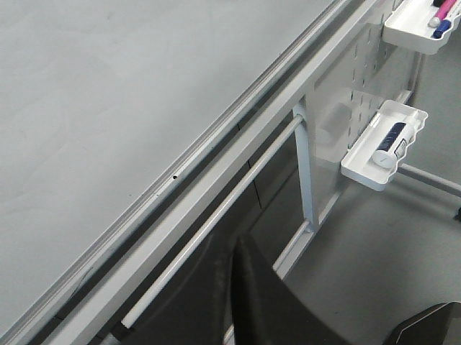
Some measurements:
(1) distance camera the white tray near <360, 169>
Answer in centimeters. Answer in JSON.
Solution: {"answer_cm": 64.1}
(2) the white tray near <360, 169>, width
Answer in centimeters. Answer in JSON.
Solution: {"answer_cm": 9.0}
